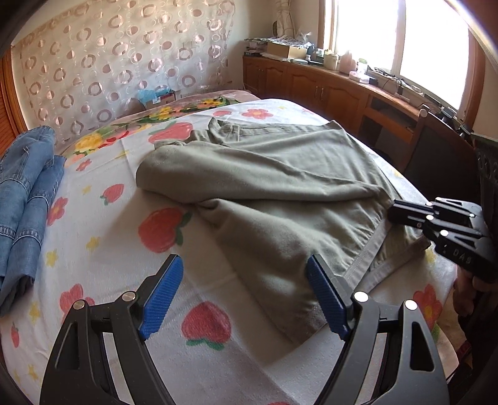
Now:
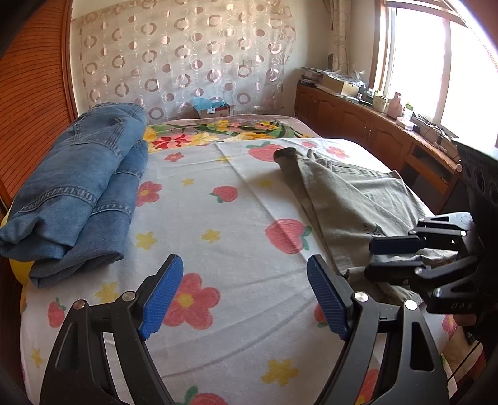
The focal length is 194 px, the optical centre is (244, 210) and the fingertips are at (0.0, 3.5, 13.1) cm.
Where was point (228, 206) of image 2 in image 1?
[112, 207]
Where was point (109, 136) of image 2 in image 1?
[16, 170]
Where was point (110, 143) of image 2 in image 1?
[17, 175]
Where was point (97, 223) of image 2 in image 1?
[14, 252]
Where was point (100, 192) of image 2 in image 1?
[15, 224]
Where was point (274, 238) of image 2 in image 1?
[146, 235]
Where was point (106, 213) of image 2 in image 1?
[19, 241]
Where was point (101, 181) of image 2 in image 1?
[13, 214]
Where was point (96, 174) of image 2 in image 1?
[8, 210]
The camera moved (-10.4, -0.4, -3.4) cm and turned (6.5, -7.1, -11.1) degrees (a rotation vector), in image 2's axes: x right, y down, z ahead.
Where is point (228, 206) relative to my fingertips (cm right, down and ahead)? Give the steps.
Same point in image 1: (112, 207)
Lens distortion: too large to triangulate
Depth: about 23.1 cm
Right of the camera = (x - centre x) * depth / focal length = (228 - 244) * 23.1 / 194 = -1.9 cm
Down from the camera = (y - centre y) * depth / focal length = (206 - 210) * 23.1 / 194 = -0.5 cm
Offset = (right, down, depth) - fingertips = (-1.9, -0.5, 23.1) - (0.0, 3.5, 13.1) = (-1.9, -4.0, 10.0) cm
Between the fingers? no
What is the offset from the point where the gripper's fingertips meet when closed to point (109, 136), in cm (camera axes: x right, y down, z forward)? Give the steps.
Same point in image 1: (16, 170)
Lens distortion: too large to triangulate
Depth: about 18.7 cm
Right of the camera: about -17.1 cm
Down from the camera: about -9.3 cm
Offset = (right, down, depth) - fingertips = (-17.1, -9.3, 18.7) - (0.0, 3.5, 13.1) = (-17.1, -12.8, 5.6) cm
Between the fingers? no
